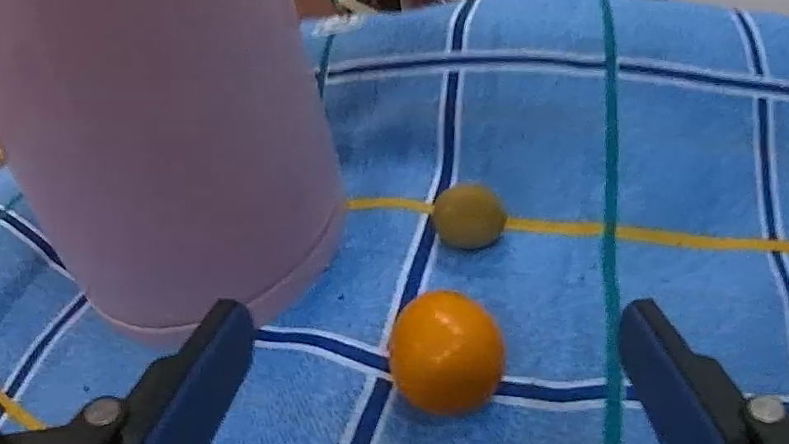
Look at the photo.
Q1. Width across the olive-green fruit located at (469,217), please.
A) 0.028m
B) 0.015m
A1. A

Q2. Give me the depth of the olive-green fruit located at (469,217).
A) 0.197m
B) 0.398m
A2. A

